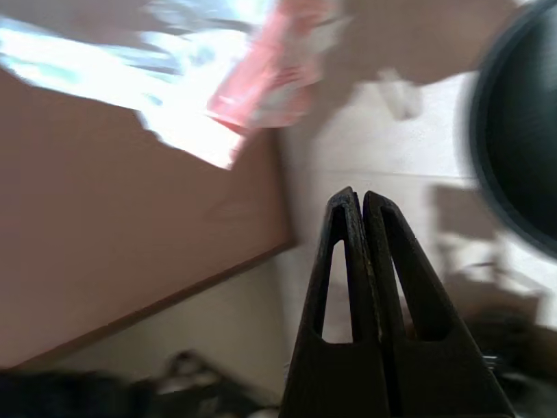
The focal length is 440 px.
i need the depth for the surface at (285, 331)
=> 114.3 cm
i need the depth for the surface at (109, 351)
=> 83.4 cm
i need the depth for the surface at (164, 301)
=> 89.4 cm
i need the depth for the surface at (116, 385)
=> 63.0 cm
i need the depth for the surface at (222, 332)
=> 102.0 cm
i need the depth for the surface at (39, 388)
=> 56.1 cm
